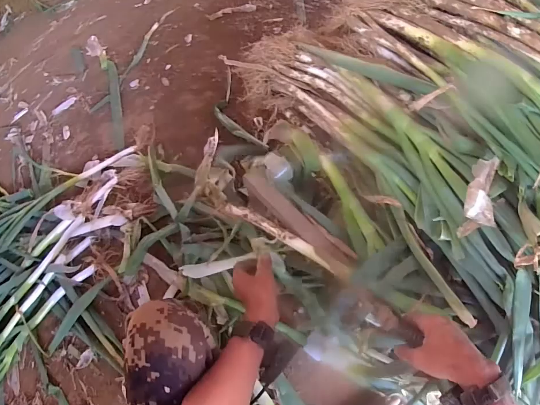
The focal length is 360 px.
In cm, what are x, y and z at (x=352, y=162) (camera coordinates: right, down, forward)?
(15.2, -7.6, 65.2)

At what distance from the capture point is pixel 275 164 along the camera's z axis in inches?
26.35

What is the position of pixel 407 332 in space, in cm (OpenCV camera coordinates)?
(17.6, 16.8, 41.2)

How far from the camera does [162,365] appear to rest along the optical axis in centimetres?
36.1

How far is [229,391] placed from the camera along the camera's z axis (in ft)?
1.22

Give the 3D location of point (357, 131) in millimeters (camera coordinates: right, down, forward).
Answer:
(147, -126, 594)

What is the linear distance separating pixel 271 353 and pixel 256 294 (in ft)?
0.30

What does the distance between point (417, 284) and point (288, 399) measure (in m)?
0.45

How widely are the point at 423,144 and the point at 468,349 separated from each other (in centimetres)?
30.9

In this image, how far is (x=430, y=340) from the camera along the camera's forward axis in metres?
0.39

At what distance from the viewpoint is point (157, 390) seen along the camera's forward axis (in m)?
0.35

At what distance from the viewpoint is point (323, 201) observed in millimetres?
985

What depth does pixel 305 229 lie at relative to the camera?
0.61 metres

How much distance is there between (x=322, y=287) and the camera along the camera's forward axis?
0.86 metres

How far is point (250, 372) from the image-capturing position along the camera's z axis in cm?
42.8
